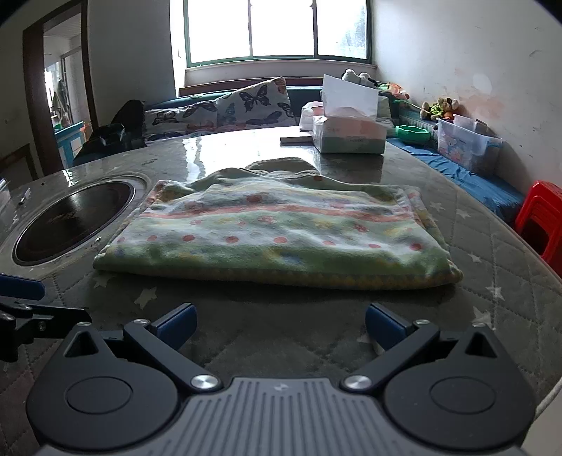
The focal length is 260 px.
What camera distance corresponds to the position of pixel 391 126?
5.780 ft

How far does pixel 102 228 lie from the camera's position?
0.890 ft

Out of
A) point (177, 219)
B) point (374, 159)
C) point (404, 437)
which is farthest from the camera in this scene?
point (374, 159)

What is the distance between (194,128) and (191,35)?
56.49 inches

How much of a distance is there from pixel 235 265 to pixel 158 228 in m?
0.087

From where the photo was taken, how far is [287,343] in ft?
0.490

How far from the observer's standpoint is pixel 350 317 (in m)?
0.162

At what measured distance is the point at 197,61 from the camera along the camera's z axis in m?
2.208

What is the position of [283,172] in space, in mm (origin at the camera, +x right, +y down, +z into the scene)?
(5, -89, 320)

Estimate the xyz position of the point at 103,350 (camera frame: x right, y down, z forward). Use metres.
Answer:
(-0.053, 0.032, 0.060)

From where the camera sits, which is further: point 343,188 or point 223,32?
point 223,32

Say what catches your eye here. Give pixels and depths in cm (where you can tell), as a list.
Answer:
- table (492, 280): 17.5 cm
- cloth (277, 231): 20.2 cm
- tissue box (347, 135): 40.8 cm
- red stool (541, 220)

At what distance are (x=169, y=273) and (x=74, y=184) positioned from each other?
456 millimetres

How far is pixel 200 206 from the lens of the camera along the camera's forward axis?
0.245m

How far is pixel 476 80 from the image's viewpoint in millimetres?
1147

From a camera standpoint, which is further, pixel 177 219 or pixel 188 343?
pixel 177 219

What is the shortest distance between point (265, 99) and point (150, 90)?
0.992 metres

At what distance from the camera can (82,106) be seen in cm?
289.3
